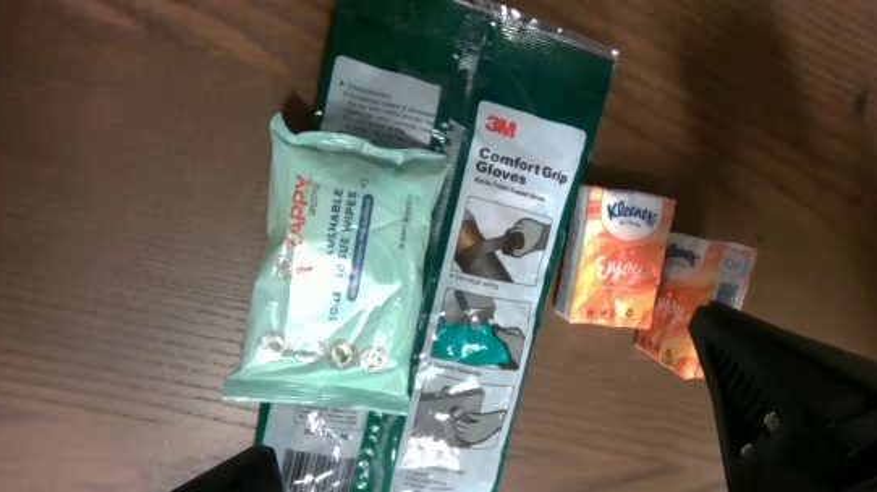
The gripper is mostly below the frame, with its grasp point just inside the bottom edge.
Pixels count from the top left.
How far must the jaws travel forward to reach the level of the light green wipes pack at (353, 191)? About 15.1 cm.
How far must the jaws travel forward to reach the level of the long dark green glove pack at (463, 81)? About 19.9 cm.
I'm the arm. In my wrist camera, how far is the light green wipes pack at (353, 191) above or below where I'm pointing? Up by 1.2 cm.
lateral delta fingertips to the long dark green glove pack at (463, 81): Left by 1.9 cm.
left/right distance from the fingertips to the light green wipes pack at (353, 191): Left by 6.4 cm.
